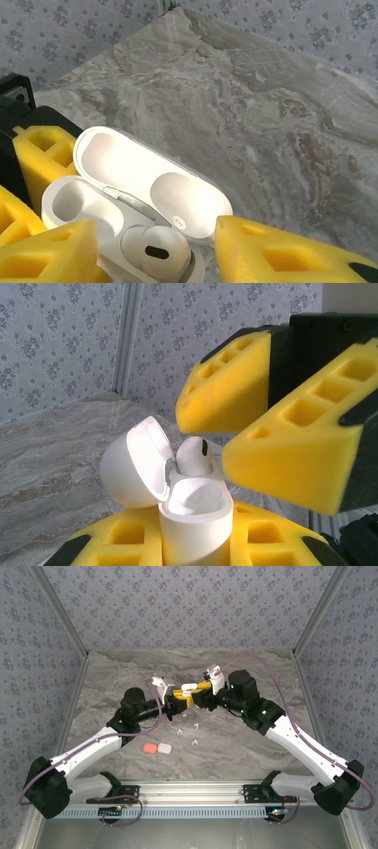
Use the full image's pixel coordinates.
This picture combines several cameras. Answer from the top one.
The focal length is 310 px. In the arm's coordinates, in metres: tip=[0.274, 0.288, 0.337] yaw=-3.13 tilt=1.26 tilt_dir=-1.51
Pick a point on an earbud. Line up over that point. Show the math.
Earbud: at (154, 252)
Going straight down, the gripper lands at: (158, 240)
Error right in the image ≈ -0.002 m
Error up in the image ≈ -0.003 m
Image right, in the arm's axes = (cos(yaw), sin(yaw)) = (cos(-3.13), sin(-3.13)) = (-1.000, -0.012)
Image up, in the arm's axes = (-sin(yaw), cos(yaw)) = (0.012, -1.000)
Move = error right × image right + error up × image up = -0.002 × (-1.000, -0.012) + (-0.003) × (0.012, -1.000) = (0.002, 0.003) m
New position = tip + move = (0.274, 0.288) + (0.002, 0.003) = (0.276, 0.291) m
Distance to move = √(0.002² + 0.003²) = 0.004 m
Lined up to begin with (within 0.02 m)? 0.004 < 0.02, so yes
